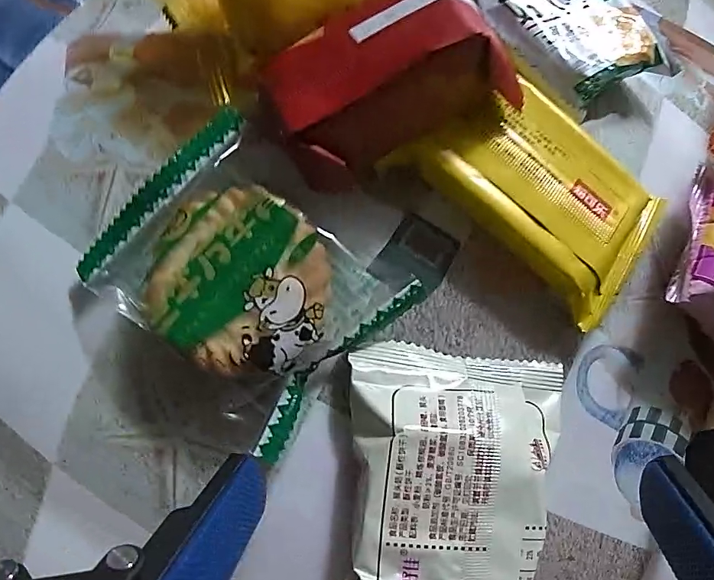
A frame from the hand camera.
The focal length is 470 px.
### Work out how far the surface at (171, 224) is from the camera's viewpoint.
Approximately 11.9cm.

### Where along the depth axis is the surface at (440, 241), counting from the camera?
Around 14.5cm.

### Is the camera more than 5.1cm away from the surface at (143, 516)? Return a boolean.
true

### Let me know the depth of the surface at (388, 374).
It's roughly 12.7cm from the lens.

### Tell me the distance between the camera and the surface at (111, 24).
The depth is 15.5cm.

